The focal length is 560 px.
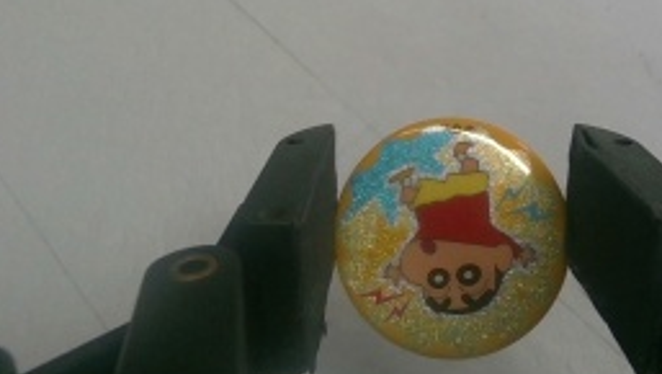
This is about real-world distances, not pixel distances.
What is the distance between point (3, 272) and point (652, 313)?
0.17 meters

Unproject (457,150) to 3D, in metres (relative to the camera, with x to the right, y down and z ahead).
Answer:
(0.019, -0.005, 0.083)

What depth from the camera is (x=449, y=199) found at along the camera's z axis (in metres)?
0.08

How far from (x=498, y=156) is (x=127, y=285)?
0.12 meters

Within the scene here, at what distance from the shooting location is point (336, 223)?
0.09 m

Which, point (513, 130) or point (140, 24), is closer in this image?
point (513, 130)

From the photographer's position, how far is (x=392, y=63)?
0.19 m

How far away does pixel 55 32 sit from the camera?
0.678 ft

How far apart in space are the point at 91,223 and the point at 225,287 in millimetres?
120

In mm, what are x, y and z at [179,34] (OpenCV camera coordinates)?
(-53, -54, 200)

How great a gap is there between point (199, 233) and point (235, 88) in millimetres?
50

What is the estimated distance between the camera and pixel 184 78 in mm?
192

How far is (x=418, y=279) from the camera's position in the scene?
83mm

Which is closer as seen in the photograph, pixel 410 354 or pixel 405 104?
pixel 410 354

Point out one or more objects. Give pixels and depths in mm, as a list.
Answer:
- round glittery yellow badge [452, 238]: 82 mm

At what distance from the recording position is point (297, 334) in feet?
0.25

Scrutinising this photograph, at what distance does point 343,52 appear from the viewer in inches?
7.47

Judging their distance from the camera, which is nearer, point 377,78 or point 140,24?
point 377,78
